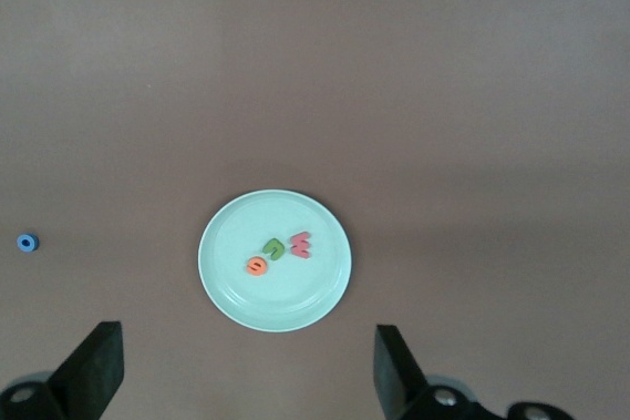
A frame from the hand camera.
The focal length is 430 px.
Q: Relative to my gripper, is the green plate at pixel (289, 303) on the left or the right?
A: right
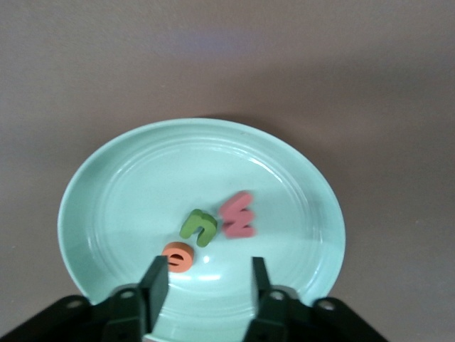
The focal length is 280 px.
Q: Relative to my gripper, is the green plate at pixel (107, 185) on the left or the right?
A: left
